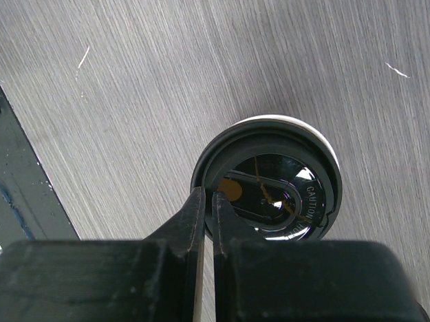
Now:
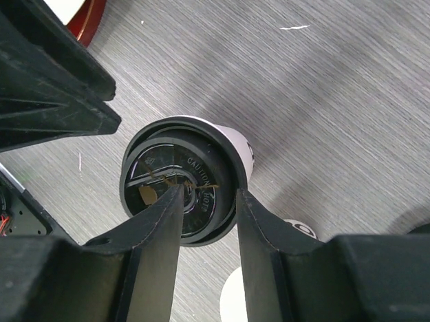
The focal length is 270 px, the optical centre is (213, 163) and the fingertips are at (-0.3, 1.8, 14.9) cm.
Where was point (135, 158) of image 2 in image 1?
[253, 154]
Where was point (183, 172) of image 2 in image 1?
[294, 194]
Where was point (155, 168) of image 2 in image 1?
[269, 174]
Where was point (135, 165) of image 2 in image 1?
[245, 159]
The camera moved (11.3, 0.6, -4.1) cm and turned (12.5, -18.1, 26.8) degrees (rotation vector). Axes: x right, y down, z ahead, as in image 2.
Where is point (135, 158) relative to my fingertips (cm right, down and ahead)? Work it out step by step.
Same point in image 1: (253, 154)
Lens distortion: small
Without the rotation = (253, 154) rotated by (-12.5, 18.1, -26.8) degrees = (350, 173)
Disparity in x = 350 − 135 = 215 px
Pixels from centre = 350 − 213 = 137 px
Depth = (focal length × move right − pixels from centre × move ahead) ÷ disparity = (270 × 11.3 − 137 × (-4.1)) ÷ 215 = (3051 − (-561.7)) ÷ 215 = 3612.7 ÷ 215 = 16.8 cm
Right of the camera = (x − centre x) × depth ÷ focal length = (135 − 213) × 16.8 ÷ 270 = -4.9 cm
Down from the camera = (y − centre y) × depth ÷ focal length = (158 − 163) × 16.8 ÷ 270 = -0.3 cm
Offset = (right, down, depth) − fingertips = (-4.9, -0.3, 16.8) − (-0.3, 1.8, 14.9) = (-4.6, -2.1, 1.9) cm
Is that point where the fingertips would close? no
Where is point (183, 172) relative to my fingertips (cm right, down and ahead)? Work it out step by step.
Same point in image 1: (294, 194)
Lens distortion: small
Without the rotation = (294, 194) rotated by (-12.5, 18.1, -26.8) degrees = (425, 193)
Disparity in x = 425 − 183 = 242 px
Pixels from centre = 425 − 213 = 212 px
Depth = (focal length × move right − pixels from centre × move ahead) ÷ disparity = (270 × 11.3 − 212 × (-4.1)) ÷ 242 = (3051 − (-869.2)) ÷ 242 = 3920.2 ÷ 242 = 16.2 cm
Right of the camera = (x − centre x) × depth ÷ focal length = (183 − 213) × 16.2 ÷ 270 = -1.8 cm
Down from the camera = (y − centre y) × depth ÷ focal length = (172 − 163) × 16.2 ÷ 270 = 0.5 cm
Offset = (right, down, depth) − fingertips = (-1.8, 0.5, 16.2) − (-0.3, 1.8, 14.9) = (-1.5, -1.3, 1.3) cm
Is that point where the fingertips would close? no
